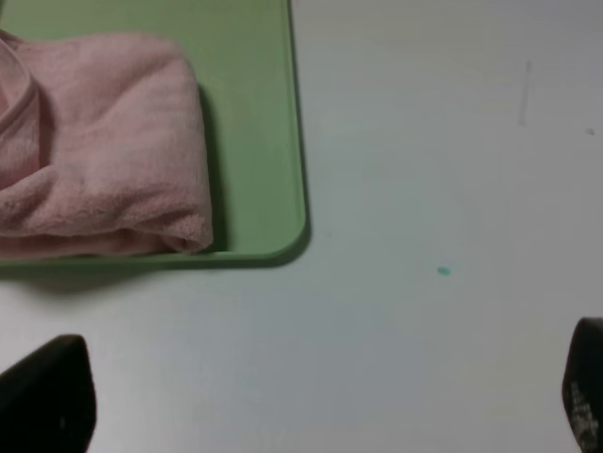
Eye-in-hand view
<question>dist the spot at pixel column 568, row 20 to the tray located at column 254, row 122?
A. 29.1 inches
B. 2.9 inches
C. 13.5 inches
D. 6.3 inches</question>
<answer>C</answer>
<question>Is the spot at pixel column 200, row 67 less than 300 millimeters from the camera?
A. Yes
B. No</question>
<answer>B</answer>
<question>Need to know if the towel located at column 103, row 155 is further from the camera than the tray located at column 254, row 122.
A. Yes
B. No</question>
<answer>B</answer>
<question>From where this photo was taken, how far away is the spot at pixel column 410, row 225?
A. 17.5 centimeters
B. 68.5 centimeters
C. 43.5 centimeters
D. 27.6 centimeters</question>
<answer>C</answer>
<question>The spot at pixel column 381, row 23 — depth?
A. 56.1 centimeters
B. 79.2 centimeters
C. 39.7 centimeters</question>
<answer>A</answer>
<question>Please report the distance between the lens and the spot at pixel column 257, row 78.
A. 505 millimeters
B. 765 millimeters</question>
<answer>A</answer>
